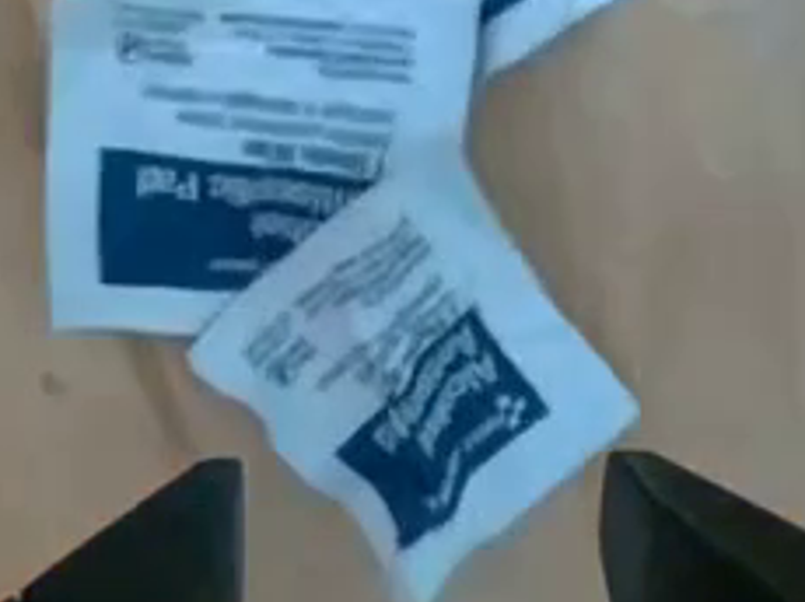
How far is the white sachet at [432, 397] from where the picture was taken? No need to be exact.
Around 14 centimetres.
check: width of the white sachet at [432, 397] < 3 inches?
Yes.
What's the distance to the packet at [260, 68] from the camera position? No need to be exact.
Around 14 centimetres.
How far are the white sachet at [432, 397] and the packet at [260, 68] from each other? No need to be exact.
Around 5 centimetres.
